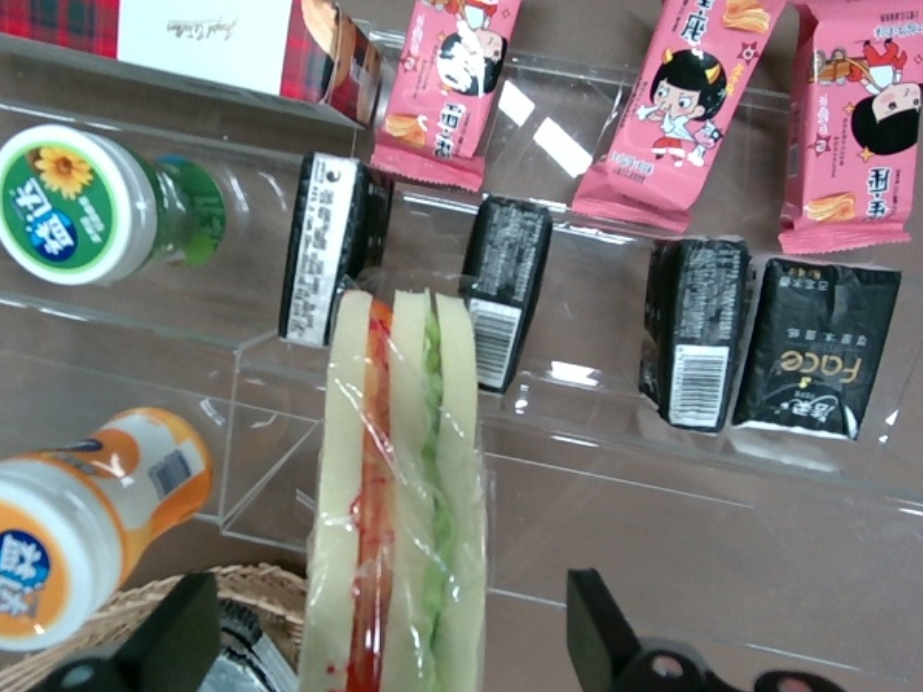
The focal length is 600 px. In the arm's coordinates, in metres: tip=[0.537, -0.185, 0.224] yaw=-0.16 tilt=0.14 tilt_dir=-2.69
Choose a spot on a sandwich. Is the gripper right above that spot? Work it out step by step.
Sandwich: pixel (400, 525)
Spot straight below the gripper: (406, 552)
Error right in the image ≈ -0.002 m
Error up in the image ≈ 0.006 m
Image right, in the arm's axes = (cos(yaw), sin(yaw)) = (cos(-0.16), sin(-0.16)) = (0.987, -0.159)
Image up, in the arm's axes = (-sin(yaw), cos(yaw)) = (0.159, 0.987)
Move = error right × image right + error up × image up = -0.002 × (0.987, -0.159) + 0.006 × (0.159, 0.987) = (-0.001, 0.006) m
Target = tip + move = (0.537, -0.185) + (-0.001, 0.006) = (0.536, -0.179) m
Distance to move = √((-0.001)² + 0.006²) = 0.006 m
Lined up (within 0.02 m)? 0.006 < 0.02, so yes
